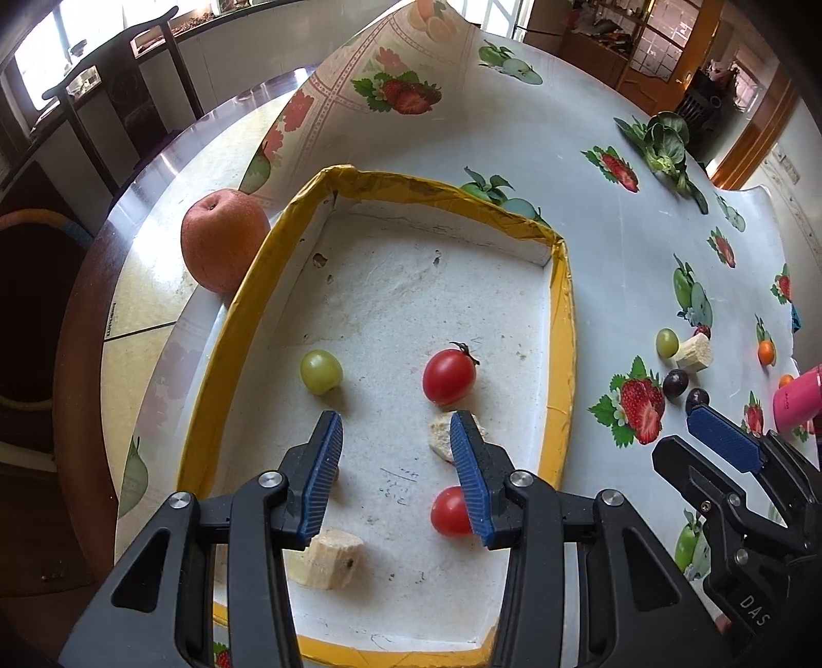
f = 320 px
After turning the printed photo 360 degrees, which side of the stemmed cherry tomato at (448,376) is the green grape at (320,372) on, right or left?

left

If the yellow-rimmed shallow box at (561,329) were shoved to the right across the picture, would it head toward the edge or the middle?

the edge

